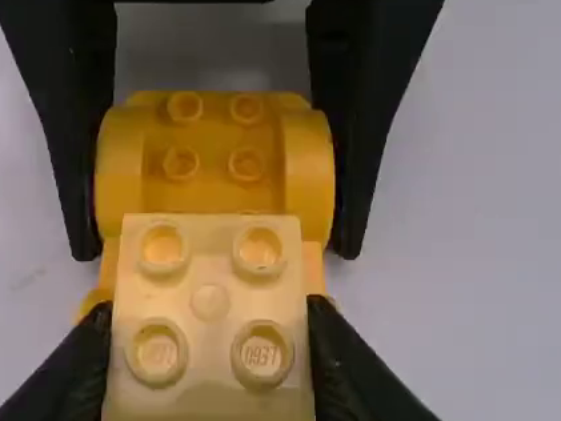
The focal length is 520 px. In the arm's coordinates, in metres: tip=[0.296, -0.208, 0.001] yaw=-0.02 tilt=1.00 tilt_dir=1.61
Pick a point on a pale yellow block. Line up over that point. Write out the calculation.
Pale yellow block: at (209, 309)
Where the gripper would land: (211, 327)
Error right in the picture ≈ 0.001 m
Error up in the picture ≈ 0.000 m
Picture right, in the arm's axes = (cos(yaw), sin(yaw)) = (cos(-0.02), sin(-0.02)) = (1.000, -0.020)
Picture up, in the arm's axes = (-sin(yaw), cos(yaw)) = (0.020, 1.000)
Move = error right × picture right + error up × picture up = 0.001 × (1.000, -0.020) + 0.000 × (0.020, 1.000) = (0.001, 0.000) m
Target = tip + move = (0.296, -0.208) + (0.001, 0.000) = (0.297, -0.208) m
Distance to move = √(0.001² + 0.000²) = 0.001 m
Already lined up (within 0.02 m)? 0.001 < 0.02, so yes
